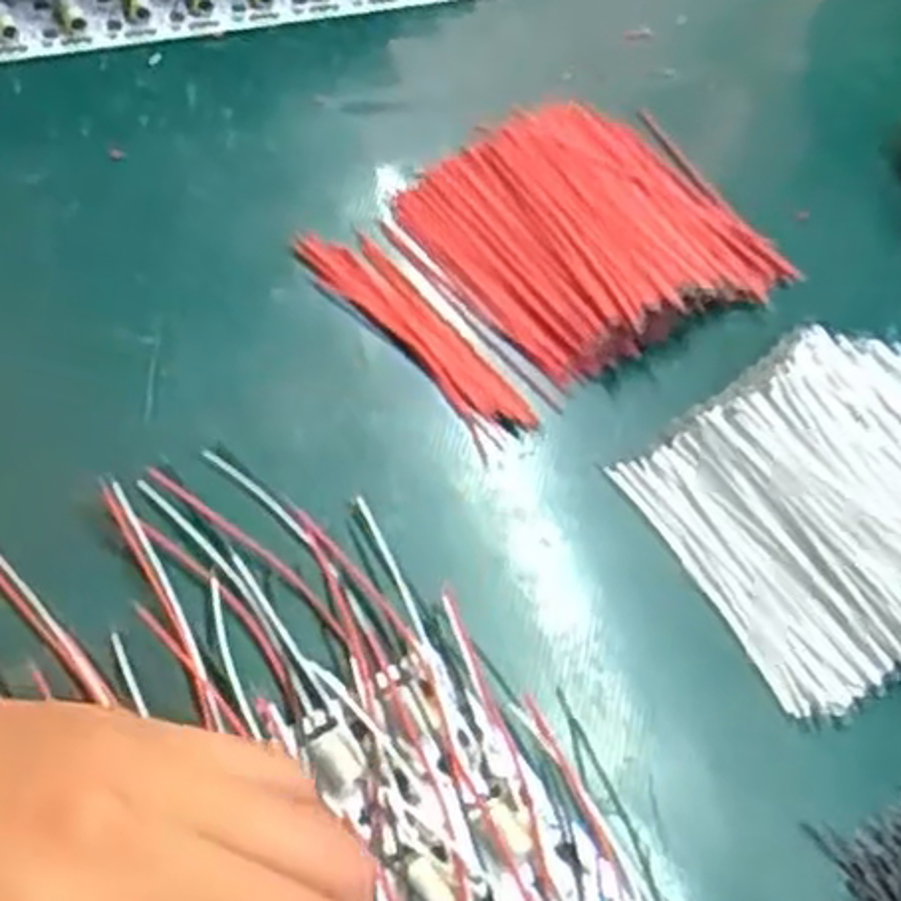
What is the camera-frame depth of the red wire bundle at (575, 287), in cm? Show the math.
Edges: (294, 243), (795, 278)
Actual size parallel to the image plane ≈ 15.6 cm
Size in the image = √((795 - 294)² + (278 - 243)²) = 502 px
Focal length ≈ 1300 px
Distance from the camera = focal length × actual size / size in the image = 1300 × 15.6 / 502 = 40.4 cm
